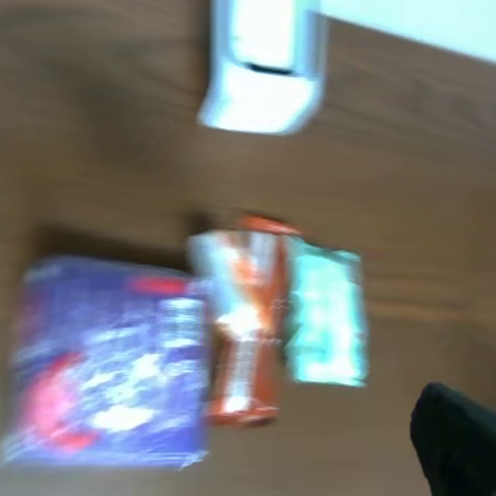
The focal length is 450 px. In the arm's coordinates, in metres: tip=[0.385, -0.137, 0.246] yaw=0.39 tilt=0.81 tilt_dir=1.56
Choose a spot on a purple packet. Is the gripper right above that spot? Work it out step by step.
Purple packet: pixel (109, 356)
Spot straight below the gripper: (74, 384)
Gap right in the picture ~ 0.020 m
Gap up in the picture ~ 0.018 m
Picture right, in the arm's axes = (cos(yaw), sin(yaw)) = (cos(0.39), sin(0.39)) = (0.925, 0.380)
Picture up, in the arm's axes = (-sin(yaw), cos(yaw)) = (-0.380, 0.925)
Move = gap right * picture right + gap up * picture up = 0.020 * (0.925, 0.380) + 0.018 * (-0.380, 0.925) = (0.012, 0.024) m
Target = tip + move = (0.385, -0.137) + (0.012, 0.024) = (0.397, -0.113) m
Length of the move = sqrt(0.012**2 + 0.024**2) = 0.027 m
Lined up (within 0.02 m)? 0.027 >= 0.02, so no
